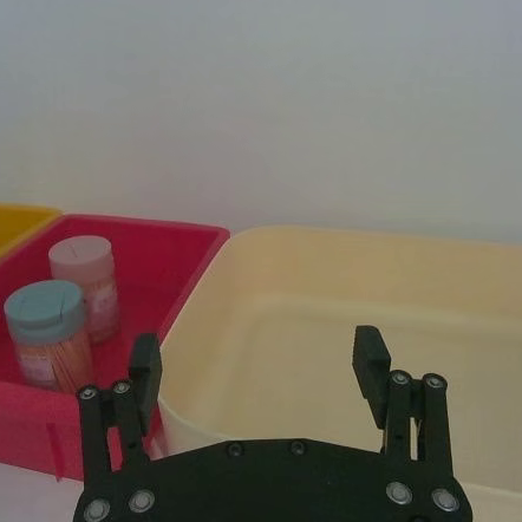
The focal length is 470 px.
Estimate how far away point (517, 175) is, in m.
0.473
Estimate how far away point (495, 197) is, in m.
0.486
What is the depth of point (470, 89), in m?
0.451
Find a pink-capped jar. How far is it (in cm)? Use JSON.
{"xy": [82, 259], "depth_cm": 36.8}
